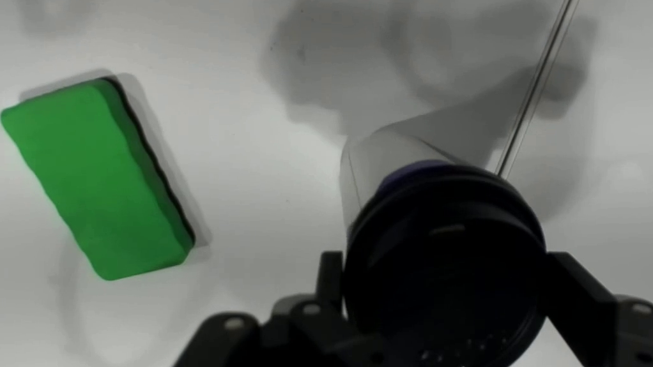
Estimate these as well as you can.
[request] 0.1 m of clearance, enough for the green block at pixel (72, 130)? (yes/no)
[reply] Yes
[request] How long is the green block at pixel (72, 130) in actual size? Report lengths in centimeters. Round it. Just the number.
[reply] 10
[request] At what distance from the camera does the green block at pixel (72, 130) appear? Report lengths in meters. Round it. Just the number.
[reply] 0.23
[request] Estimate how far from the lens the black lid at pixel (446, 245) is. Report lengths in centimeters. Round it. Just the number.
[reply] 14
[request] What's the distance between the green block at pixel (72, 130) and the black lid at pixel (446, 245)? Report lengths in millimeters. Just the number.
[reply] 193
